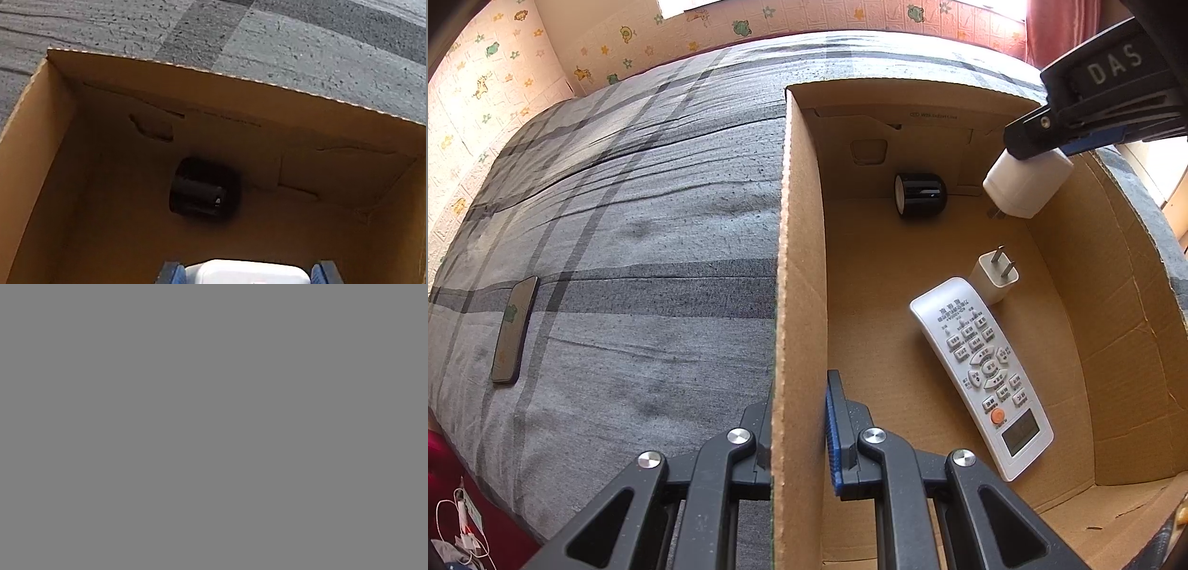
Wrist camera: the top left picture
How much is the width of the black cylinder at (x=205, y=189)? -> around 4.7 cm
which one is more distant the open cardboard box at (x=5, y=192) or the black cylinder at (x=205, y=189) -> the black cylinder
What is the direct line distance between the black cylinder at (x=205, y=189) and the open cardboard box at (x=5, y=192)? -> around 12.0 cm
